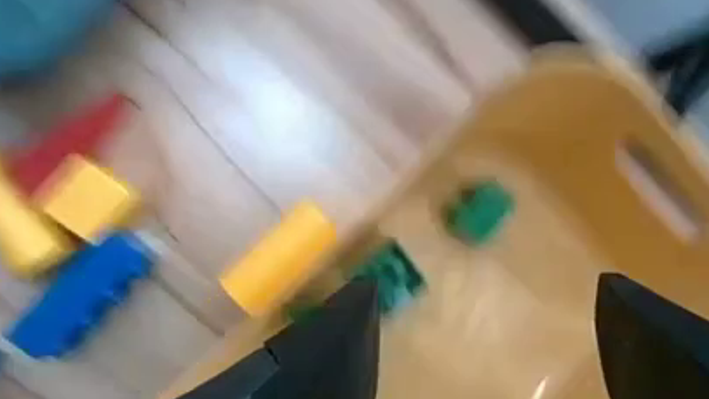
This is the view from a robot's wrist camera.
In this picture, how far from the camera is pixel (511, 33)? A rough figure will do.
34 cm
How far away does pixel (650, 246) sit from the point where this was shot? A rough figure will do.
29 cm
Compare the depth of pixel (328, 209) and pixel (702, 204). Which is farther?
pixel (328, 209)
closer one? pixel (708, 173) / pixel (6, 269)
pixel (708, 173)
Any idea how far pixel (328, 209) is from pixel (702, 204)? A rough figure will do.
19 cm
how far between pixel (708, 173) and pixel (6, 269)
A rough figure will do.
34 cm
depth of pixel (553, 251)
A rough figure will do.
33 cm
